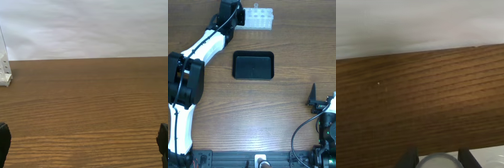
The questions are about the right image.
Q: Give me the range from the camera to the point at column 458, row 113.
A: 8.9 inches.
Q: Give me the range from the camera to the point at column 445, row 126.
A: 8.6 inches.
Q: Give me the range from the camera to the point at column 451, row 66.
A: 10.1 inches.
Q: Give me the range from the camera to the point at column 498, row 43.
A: 10.7 inches.
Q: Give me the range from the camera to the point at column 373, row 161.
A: 8.1 inches.
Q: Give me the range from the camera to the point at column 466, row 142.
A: 8.3 inches.
